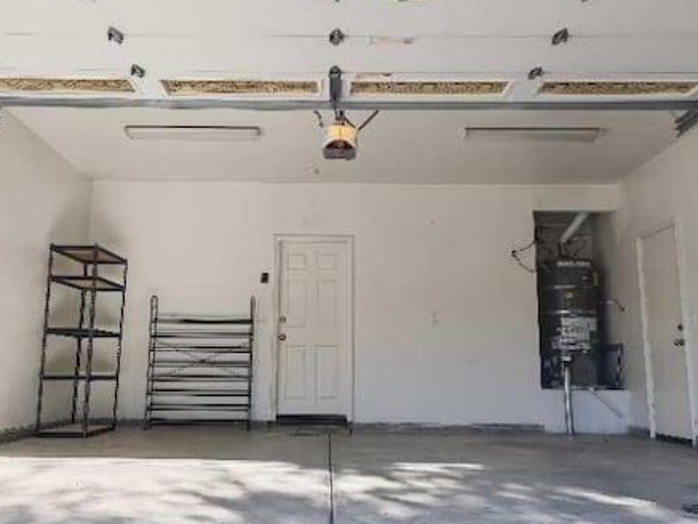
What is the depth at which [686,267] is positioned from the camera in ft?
19.5

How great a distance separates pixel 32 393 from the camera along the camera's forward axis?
581 cm

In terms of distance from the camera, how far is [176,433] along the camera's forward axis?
6315 mm

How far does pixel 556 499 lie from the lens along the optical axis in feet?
10.7

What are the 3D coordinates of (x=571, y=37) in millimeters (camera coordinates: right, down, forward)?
(1216, -1236, 3592)

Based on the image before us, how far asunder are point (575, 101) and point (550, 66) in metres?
0.63

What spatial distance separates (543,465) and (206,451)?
96.1 inches

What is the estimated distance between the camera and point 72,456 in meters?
4.52

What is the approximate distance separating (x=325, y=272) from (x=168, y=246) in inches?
71.3

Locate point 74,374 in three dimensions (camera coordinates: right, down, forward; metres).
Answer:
(-2.80, 1.14, 6.48)

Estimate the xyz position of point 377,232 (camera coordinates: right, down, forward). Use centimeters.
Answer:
(32, -34, 747)

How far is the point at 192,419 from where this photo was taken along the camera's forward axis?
276 inches

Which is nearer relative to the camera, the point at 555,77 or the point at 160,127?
the point at 555,77

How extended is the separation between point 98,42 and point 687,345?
5.39 metres

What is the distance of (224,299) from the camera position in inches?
286

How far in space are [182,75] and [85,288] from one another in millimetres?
3247

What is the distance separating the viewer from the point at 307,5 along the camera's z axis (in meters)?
3.23

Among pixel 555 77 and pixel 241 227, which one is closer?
pixel 555 77

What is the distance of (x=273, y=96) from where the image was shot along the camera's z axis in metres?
4.37

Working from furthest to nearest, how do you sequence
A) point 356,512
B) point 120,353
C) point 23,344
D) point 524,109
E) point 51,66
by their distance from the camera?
point 120,353, point 23,344, point 524,109, point 51,66, point 356,512

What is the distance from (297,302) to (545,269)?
3043mm

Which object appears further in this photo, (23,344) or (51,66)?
(23,344)

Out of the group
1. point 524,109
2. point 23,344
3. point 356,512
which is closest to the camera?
point 356,512
